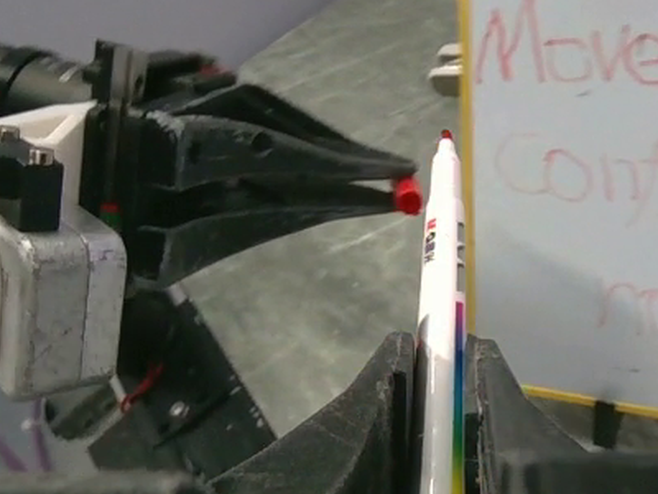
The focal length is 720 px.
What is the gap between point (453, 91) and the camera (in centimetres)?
67.2

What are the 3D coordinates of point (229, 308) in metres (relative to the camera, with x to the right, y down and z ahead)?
(-0.081, 0.053, 0.640)

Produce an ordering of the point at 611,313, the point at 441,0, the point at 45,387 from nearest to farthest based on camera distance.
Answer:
1. the point at 45,387
2. the point at 611,313
3. the point at 441,0

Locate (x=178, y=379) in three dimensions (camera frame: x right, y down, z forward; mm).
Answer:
(-116, 106, 605)

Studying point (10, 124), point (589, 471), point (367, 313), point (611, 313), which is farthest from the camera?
point (367, 313)

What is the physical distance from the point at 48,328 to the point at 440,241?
0.303 ft

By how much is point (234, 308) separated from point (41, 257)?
46.8 centimetres

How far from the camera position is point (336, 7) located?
32.96 inches

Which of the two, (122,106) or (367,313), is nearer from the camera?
(122,106)

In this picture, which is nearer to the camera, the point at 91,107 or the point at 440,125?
the point at 91,107

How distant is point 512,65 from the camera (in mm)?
393

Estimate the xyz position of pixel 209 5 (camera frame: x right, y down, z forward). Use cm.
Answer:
(-12.3, -25.9, 81.1)

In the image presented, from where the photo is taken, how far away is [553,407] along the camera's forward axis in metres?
0.466

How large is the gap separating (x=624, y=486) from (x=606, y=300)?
403 mm

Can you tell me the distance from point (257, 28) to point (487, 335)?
52.7 cm

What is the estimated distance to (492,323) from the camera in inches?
17.85

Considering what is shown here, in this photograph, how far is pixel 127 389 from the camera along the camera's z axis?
618 millimetres

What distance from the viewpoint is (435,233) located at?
16.9 cm

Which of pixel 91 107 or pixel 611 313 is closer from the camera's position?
pixel 91 107

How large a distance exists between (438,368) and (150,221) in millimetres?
130

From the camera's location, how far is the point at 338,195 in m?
0.284

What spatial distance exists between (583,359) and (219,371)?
0.986ft

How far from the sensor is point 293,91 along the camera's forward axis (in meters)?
0.779
